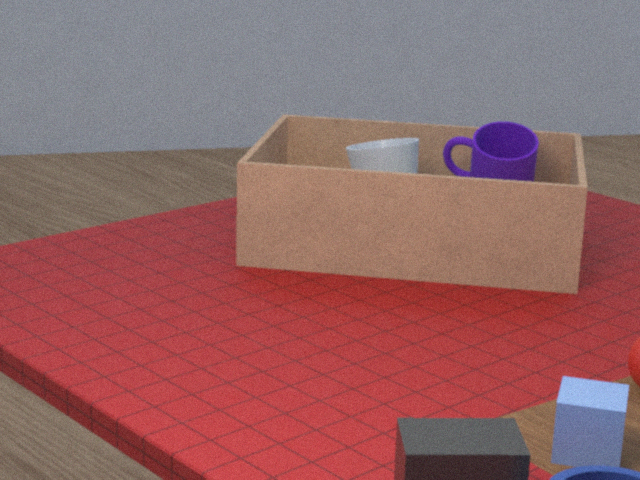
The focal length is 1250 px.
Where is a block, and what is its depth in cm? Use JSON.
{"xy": [589, 423], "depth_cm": 96.9}
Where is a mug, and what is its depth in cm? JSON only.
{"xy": [499, 146], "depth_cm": 151.1}
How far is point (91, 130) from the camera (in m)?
4.347
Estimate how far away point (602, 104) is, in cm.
481.0
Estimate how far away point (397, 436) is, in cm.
92.2
